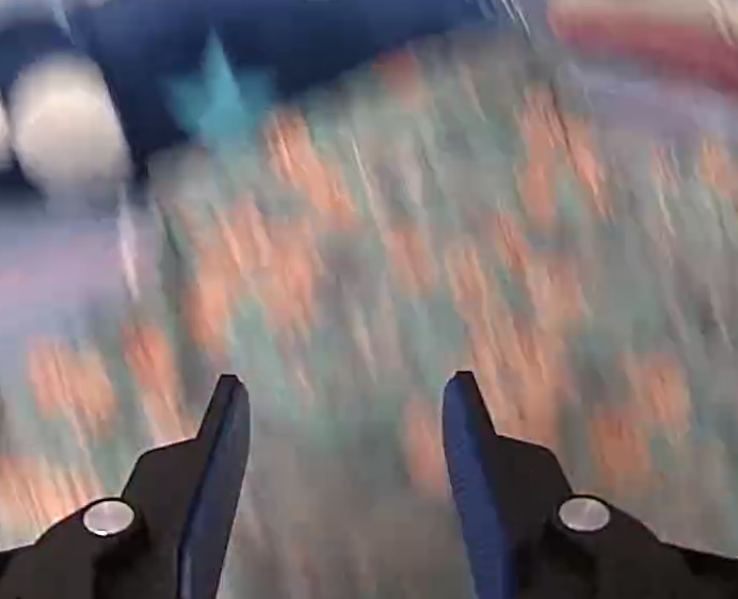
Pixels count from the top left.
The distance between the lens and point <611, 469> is one hundred eighty-six millimetres.
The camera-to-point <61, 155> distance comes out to two hundred eighty-five millimetres.
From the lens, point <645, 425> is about one hundred ninety-six millimetres away.
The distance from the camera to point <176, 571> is seventy-four millimetres.
